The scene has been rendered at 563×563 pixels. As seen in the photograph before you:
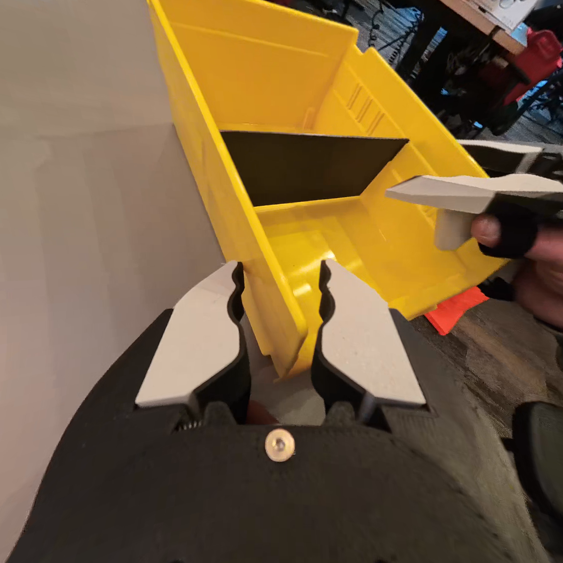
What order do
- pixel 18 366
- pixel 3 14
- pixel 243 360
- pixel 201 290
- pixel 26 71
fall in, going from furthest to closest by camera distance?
pixel 3 14
pixel 26 71
pixel 18 366
pixel 201 290
pixel 243 360

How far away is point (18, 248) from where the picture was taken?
0.521ft

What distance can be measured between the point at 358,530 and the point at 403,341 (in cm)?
5.2

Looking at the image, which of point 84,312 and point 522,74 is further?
point 522,74

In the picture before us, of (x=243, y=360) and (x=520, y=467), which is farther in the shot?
(x=520, y=467)

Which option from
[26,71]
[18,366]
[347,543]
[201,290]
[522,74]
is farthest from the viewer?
[522,74]

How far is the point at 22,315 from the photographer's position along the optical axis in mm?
144

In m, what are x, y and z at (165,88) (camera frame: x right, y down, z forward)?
(-0.136, -0.226, 0.277)

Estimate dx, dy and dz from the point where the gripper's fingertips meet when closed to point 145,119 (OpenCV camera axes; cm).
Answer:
(-14.2, -15.9, 10.4)

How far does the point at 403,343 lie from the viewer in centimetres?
7.7

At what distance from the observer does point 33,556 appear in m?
0.039

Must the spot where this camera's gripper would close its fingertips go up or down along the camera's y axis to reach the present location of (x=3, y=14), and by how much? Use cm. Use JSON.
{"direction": "up", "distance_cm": 27.0}

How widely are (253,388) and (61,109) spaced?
0.303 metres

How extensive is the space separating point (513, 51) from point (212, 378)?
160.3cm

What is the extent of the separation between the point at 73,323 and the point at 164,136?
0.660ft

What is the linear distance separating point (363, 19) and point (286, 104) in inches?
177.30

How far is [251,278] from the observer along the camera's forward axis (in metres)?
0.133

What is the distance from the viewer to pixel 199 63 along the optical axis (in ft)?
0.704

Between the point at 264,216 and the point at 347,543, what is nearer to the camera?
the point at 347,543

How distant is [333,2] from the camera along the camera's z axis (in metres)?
2.951

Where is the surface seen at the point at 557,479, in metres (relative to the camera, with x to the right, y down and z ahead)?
(0.166, 0.119, 0.142)

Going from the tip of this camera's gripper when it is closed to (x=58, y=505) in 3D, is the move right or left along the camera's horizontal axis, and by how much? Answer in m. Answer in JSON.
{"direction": "left", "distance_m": 0.042}

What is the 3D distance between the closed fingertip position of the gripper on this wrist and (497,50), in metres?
1.609

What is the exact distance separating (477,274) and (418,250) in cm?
5.4

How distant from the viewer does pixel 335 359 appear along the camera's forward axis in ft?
0.234

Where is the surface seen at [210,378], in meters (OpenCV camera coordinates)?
(-0.020, 0.027, 0.066)

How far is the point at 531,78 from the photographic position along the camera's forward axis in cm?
140.6
